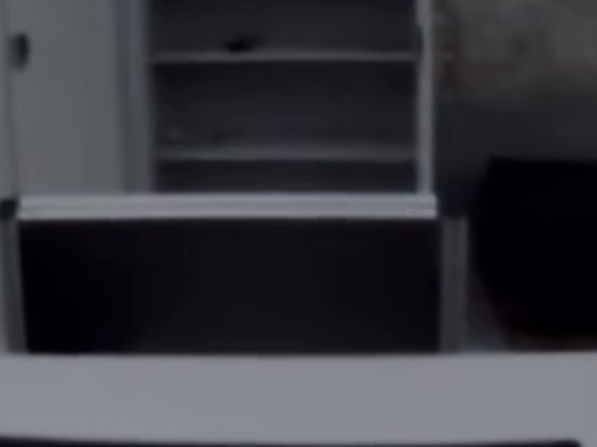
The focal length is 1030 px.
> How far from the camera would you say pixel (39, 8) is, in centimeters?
349.6 cm
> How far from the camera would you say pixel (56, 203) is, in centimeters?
176.5 cm
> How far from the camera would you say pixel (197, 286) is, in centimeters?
172.0 cm
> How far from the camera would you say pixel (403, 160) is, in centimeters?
373.7 cm
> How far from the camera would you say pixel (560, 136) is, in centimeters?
395.8 cm
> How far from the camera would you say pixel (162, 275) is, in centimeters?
172.2 cm
